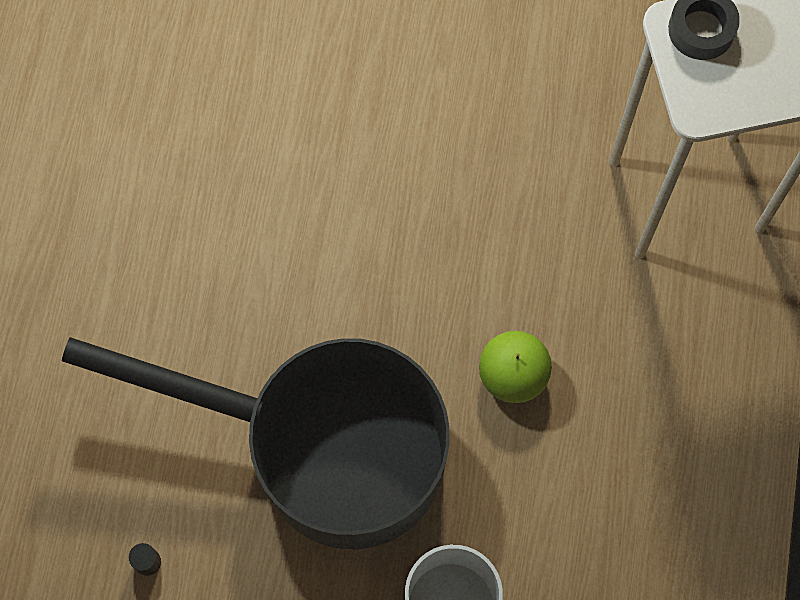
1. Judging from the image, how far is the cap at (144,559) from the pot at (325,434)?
It comes to 0.6 feet.
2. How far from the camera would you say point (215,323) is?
Maybe 4.9 feet.
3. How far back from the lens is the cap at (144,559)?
4.6 feet or so.
